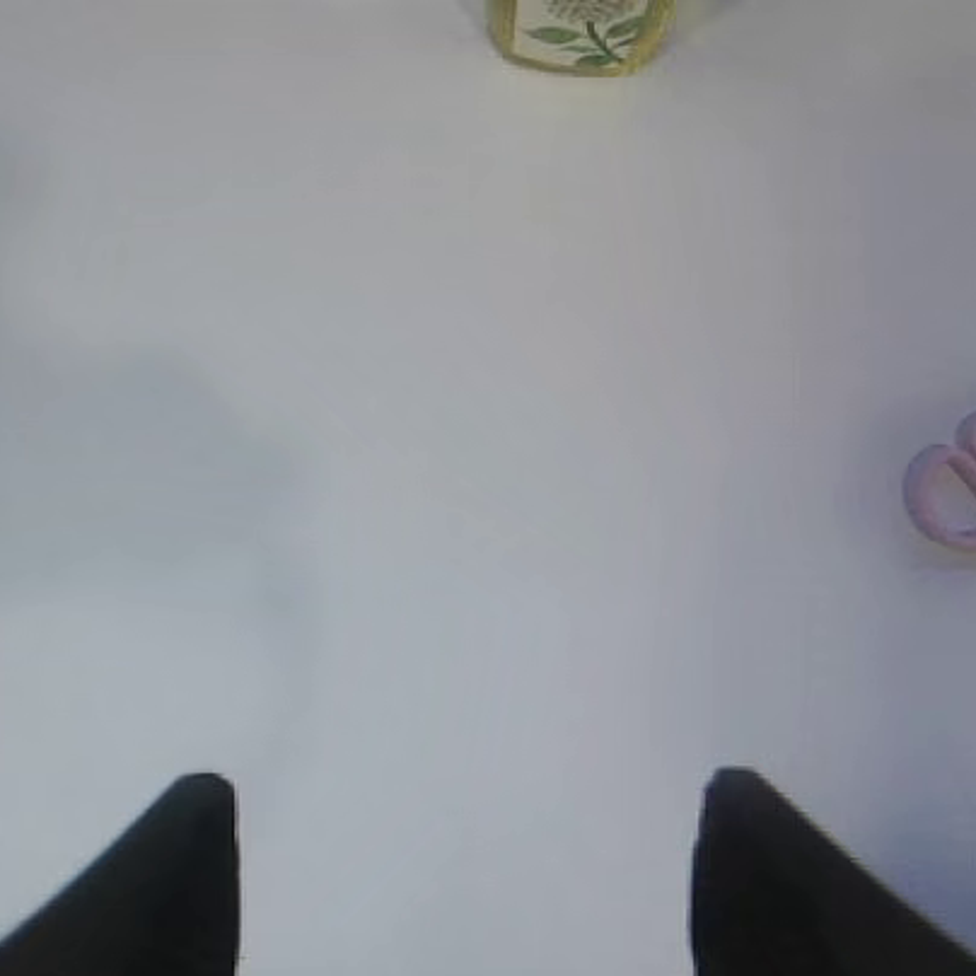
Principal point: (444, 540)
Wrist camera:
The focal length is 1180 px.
**Taking the point where the gripper's fingers meet when closed as the origin, give the x, y, z location of the bottle in cm along the camera axes, x right, y down, z forward.**
(4.4, -19.1, 25.7)

